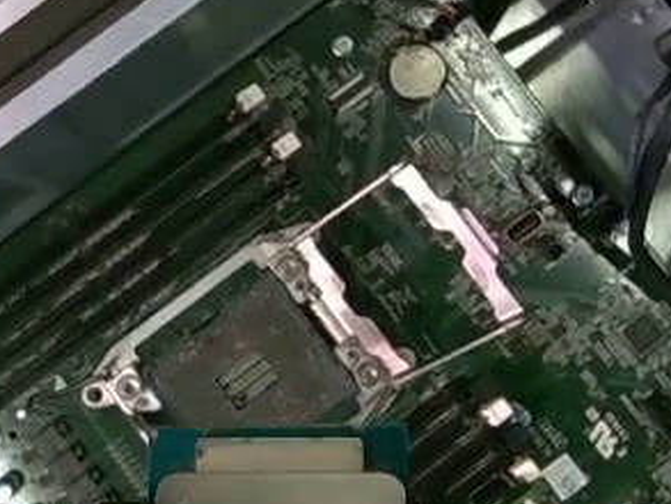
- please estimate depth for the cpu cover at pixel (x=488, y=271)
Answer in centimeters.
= 28.5
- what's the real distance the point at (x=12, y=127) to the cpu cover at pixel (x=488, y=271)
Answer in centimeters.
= 16.0
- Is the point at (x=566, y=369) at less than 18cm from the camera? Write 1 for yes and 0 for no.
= 0
